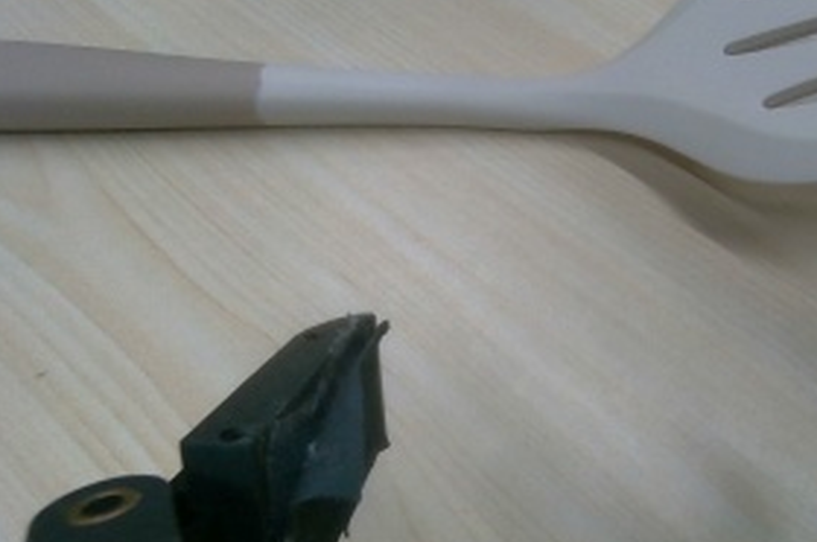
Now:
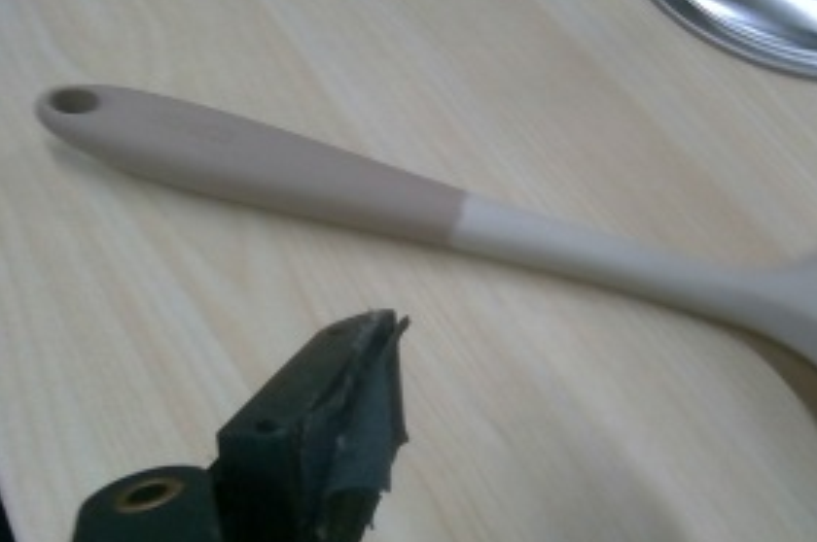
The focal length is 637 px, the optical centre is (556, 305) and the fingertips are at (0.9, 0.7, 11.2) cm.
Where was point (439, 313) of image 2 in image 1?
[267, 192]
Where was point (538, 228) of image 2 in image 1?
[346, 84]
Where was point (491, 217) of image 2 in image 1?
[294, 83]
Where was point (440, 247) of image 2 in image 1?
[252, 128]
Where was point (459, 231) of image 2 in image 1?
[265, 106]
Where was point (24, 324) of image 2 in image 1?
out of view
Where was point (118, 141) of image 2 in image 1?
out of view
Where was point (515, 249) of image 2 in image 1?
[327, 110]
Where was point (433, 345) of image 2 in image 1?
[272, 226]
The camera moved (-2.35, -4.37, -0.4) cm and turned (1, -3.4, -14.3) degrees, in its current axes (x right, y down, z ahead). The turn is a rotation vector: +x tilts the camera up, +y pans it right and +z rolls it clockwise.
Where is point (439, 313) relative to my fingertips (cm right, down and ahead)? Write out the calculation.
Same point in image 1: (267, 192)
Lens distortion: small
Corrected for the turn = (267, 192) rotated by (-1, 3.4, 14.3) degrees = (346, 144)
Shift in y = 144 − 313 = -169 px
Pixels from centre = 144 − 305 = -161 px
Depth = (focal length × move down − pixels from centre × move ahead) / shift = (637 × (-4.37) − (-161) × (-0.4)) / (-169) = (-2783.69 − 64.4) / (-169) = -2848.09 / (-169) = 16.9 cm
Right of the camera = (x − centre x) × depth / focal length = (439 − 556) × 16.9 / 637 = -3.1 cm
Down from the camera = (y − centre y) × depth / focal length = (313 − 305) × 16.9 / 637 = 0.2 cm
From the fingertips = (right, down, depth) − fingertips = (-3.1, 0.2, 16.9) − (0.9, 0.7, 11.2) = (-4.0, -0.5, 5.7) cm
Would the fingertips close on that exact spot? no
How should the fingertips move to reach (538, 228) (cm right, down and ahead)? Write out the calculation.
Same point in image 1: (346, 84)
Lens distortion: small
Corrected for the turn = (346, 84) rotated by (-1, 3.4, 14.3) degrees = (446, 60)
Shift in y = 60 − 228 = -168 px
Pixels from centre = 60 − 305 = -245 px
Depth = (focal length × move down − pixels from centre × move ahead) / shift = (637 × (-4.37) − (-245) × (-0.4)) / (-168) = (-2783.69 − 98) / (-168) = -2881.69 / (-168) = 17.2 cm
Right of the camera = (x − centre x) × depth / focal length = (538 − 556) × 17.2 / 637 = -0.5 cm
Down from the camera = (y − centre y) × depth / focal length = (228 − 305) × 17.2 / 637 = -2.1 cm
From the fingertips = (right, down, depth) − fingertips = (-0.5, -2.1, 17.2) − (0.9, 0.7, 11.2) = (-1.4, -2.8, 6.0) cm
Would the fingertips close on that exact spot? no
